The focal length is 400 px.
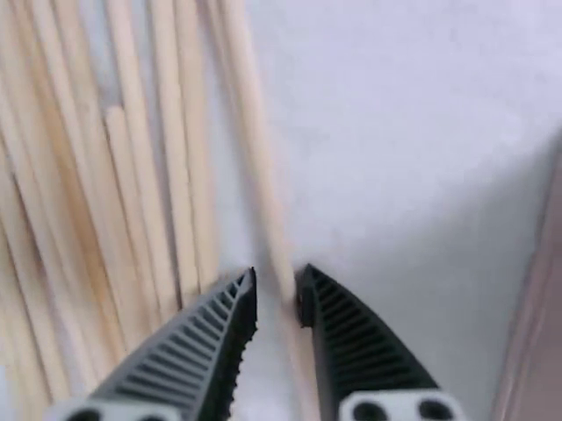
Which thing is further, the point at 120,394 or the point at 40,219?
the point at 40,219

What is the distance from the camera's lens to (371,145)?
11.5 centimetres

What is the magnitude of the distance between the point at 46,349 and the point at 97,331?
0.075ft

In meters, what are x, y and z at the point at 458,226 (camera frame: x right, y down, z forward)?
(0.057, 0.006, 0.124)

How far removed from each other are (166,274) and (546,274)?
129mm

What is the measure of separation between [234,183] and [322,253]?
37mm

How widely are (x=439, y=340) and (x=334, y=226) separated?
5.9 cm

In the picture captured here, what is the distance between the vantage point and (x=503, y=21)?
0.332ft

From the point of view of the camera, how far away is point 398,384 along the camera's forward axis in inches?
4.09

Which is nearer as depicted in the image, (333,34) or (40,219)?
(333,34)

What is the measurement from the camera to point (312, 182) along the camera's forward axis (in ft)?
0.393

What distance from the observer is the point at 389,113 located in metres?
0.111

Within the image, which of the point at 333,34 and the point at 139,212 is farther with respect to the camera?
the point at 139,212

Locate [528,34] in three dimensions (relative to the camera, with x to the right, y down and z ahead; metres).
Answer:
(0.065, -0.045, 0.102)

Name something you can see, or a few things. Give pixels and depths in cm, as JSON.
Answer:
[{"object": "loose wooden chopsticks", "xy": [133, 194], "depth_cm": 14.1}, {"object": "table", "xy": [404, 132], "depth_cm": 11.3}]

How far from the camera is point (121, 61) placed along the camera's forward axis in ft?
0.404

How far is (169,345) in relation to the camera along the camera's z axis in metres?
0.115

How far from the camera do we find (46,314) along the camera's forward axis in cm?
15.8
